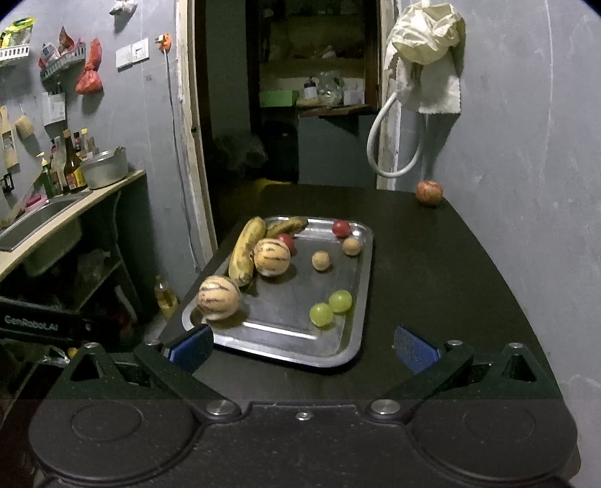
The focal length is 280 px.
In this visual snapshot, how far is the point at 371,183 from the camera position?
1338 mm

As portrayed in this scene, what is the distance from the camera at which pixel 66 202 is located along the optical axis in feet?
2.504

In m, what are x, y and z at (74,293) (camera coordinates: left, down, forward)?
(0.977, 0.152, 0.895)

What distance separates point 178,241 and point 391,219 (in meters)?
0.978

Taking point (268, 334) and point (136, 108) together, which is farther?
point (136, 108)

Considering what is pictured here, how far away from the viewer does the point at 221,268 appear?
393 millimetres

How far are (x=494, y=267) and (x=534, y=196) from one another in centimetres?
15.2

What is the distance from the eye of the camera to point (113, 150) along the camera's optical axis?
0.869m

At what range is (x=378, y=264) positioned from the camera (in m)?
0.421

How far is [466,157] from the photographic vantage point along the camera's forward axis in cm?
53.4

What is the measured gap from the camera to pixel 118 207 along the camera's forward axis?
43.61 inches

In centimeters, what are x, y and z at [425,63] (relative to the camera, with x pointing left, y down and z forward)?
(-29.5, -47.2, 51.5)

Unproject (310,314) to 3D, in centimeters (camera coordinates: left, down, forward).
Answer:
(-0.7, 6.3, 31.6)

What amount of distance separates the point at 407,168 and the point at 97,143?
1296 millimetres

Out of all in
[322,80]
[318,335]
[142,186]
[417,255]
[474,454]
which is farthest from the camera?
[322,80]

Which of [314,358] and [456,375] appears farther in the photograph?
[314,358]

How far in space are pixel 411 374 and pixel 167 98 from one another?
44.06 inches

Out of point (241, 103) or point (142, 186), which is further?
point (241, 103)

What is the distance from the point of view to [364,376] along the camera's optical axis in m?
0.258

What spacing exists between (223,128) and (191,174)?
1.094 m

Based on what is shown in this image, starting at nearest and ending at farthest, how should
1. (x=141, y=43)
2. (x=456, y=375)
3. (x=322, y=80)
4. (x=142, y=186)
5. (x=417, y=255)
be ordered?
(x=456, y=375)
(x=417, y=255)
(x=141, y=43)
(x=142, y=186)
(x=322, y=80)

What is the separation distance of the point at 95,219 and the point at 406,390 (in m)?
1.355

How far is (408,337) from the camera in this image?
11.5cm
